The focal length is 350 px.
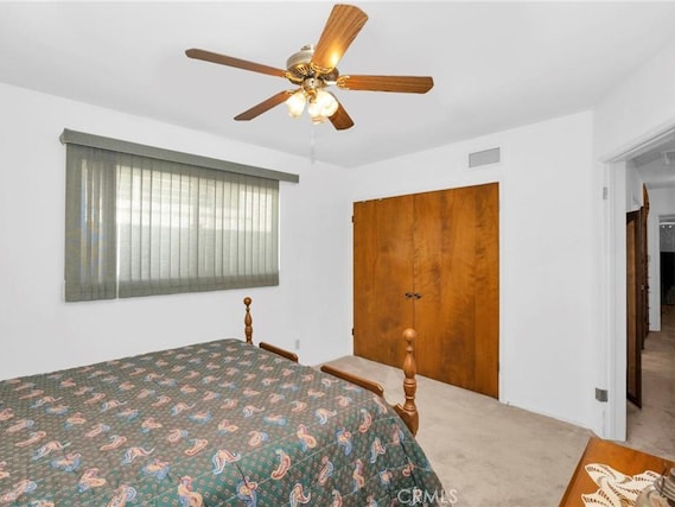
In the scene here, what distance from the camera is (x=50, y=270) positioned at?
2.39 m

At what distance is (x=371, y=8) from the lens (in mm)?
1552

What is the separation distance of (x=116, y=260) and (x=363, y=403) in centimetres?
222

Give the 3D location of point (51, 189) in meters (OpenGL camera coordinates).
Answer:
(-2.02, 0.45, -2.39)

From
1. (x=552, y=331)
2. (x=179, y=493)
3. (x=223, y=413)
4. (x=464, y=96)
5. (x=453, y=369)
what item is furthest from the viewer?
(x=453, y=369)

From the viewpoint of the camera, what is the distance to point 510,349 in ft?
10.3

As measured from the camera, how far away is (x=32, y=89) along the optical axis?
7.55 ft

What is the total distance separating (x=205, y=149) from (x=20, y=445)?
2.56m

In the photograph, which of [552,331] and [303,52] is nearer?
[303,52]

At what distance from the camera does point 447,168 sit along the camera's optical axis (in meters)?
3.54

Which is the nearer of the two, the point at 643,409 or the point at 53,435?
the point at 53,435

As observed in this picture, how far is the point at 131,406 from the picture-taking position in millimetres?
1539

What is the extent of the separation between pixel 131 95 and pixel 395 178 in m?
2.68

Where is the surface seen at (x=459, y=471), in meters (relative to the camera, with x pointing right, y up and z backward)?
(0.75, -1.35, -2.15)

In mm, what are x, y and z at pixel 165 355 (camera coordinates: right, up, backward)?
(-1141, -676, -2259)

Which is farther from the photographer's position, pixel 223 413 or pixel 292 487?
pixel 223 413

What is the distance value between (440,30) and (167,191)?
2.36m

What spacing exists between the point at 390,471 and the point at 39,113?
3.11 m

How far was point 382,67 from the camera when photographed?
204 centimetres

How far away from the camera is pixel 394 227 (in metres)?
4.00

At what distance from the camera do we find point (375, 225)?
13.8 ft

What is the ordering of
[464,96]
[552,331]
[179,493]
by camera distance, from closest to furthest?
1. [179,493]
2. [464,96]
3. [552,331]

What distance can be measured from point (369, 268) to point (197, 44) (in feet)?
9.91
